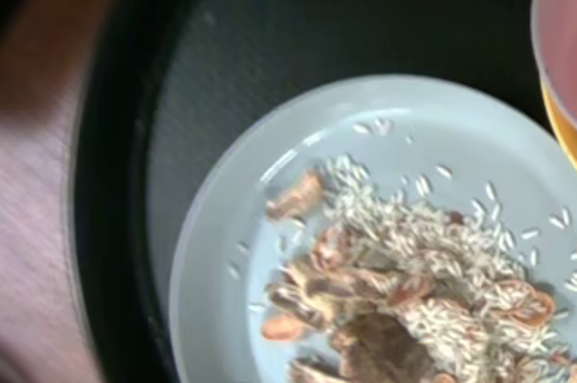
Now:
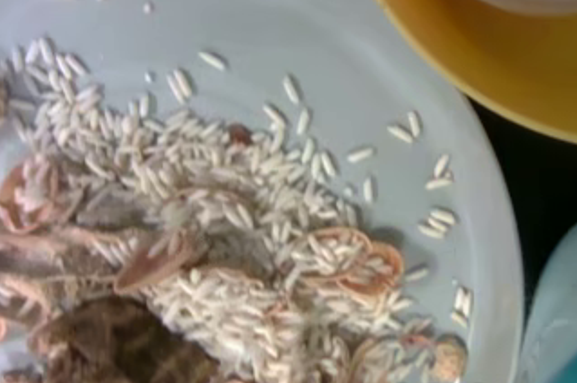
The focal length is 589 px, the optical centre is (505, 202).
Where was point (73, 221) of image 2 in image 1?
[356, 265]
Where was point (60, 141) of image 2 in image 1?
[347, 216]
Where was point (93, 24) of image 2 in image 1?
[377, 148]
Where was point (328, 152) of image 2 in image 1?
[510, 231]
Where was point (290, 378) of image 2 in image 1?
[477, 375]
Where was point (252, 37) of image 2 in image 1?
[469, 158]
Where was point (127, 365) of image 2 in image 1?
[389, 353]
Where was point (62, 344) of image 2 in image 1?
[354, 337]
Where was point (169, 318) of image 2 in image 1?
[412, 328]
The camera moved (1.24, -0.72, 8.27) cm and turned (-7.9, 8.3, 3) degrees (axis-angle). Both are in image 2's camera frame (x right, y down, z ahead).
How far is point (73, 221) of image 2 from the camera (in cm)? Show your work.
Same point in image 1: (356, 265)
Lens distortion: small
Corrected for the turn = (356, 265) rotated by (7.9, -8.3, -3) degrees = (264, 195)
Disparity in x = 264 - 73 = 191 px
Pixels from centre = 264 - 505 = -241 px
Depth = (focal length · move right - pixels from centre · move ahead) / disparity = (589 · 1.24 - (-241) · 8.27) / 191 = (730.36 - (-1993.07)) / 191 = 2723.43 / 191 = 14.3 cm
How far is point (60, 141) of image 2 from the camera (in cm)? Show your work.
Same point in image 1: (347, 216)
Lens distortion: small
Corrected for the turn = (347, 216) rotated by (7.9, -8.3, -3) degrees = (249, 144)
Disparity in x = 249 - 60 = 189 px
Pixels from centre = 249 - 505 = -256 px
Depth = (focal length · move right - pixels from centre · move ahead) / disparity = (589 · 1.24 - (-256) · 8.27) / 189 = (730.36 - (-2117.12)) / 189 = 2847.48 / 189 = 15.1 cm
